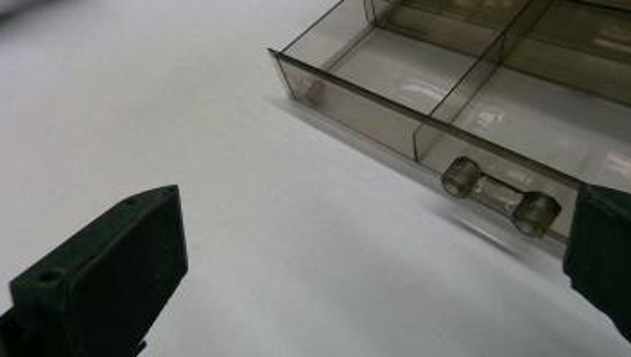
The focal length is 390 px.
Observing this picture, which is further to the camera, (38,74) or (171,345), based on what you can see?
(38,74)

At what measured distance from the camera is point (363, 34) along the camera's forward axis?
0.209 metres

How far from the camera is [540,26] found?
0.149 m

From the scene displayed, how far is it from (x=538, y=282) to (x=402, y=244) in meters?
0.043

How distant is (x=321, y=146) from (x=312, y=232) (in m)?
0.042

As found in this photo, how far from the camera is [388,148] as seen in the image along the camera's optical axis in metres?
0.161

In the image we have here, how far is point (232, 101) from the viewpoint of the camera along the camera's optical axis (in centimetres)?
20.6

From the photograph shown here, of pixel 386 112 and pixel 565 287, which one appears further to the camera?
pixel 386 112

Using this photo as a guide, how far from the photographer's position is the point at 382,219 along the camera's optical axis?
0.142 meters

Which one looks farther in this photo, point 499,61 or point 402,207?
point 499,61

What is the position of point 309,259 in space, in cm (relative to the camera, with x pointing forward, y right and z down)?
(14.0, -0.2, 2.9)

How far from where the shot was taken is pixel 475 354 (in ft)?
0.355

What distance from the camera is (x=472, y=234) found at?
5.09 inches

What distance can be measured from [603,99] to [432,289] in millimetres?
105

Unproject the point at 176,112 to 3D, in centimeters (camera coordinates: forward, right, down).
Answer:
(21.2, -7.4, -3.6)

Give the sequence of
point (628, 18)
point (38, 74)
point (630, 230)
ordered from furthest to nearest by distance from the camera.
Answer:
1. point (38, 74)
2. point (628, 18)
3. point (630, 230)

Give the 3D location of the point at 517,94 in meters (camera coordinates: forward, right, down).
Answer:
(0.161, 0.086, -0.036)

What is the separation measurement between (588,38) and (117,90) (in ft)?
0.800

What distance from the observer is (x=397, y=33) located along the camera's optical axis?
0.671ft

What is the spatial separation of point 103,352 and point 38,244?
0.482ft

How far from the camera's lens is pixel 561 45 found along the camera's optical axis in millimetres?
147

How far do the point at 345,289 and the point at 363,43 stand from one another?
5.33 inches

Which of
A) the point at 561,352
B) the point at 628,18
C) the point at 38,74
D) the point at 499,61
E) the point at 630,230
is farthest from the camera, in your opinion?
the point at 38,74
